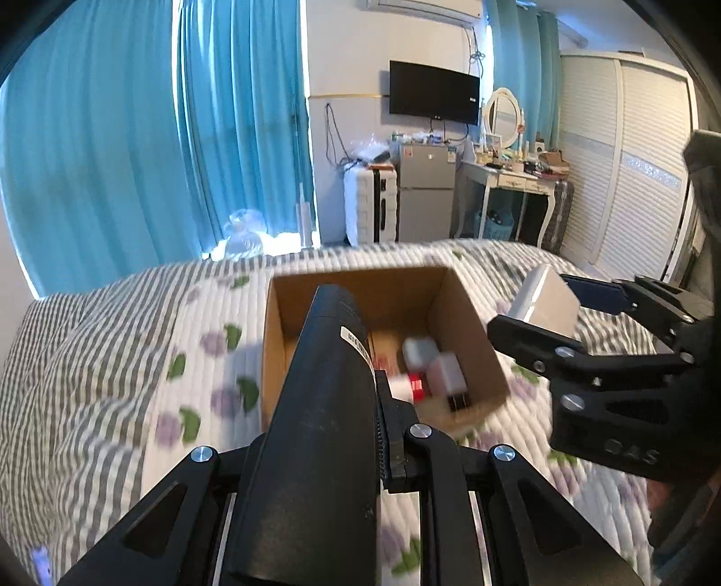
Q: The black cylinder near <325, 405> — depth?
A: 0.08 m
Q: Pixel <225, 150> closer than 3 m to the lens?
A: yes
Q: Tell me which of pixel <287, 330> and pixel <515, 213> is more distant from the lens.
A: pixel <515, 213>
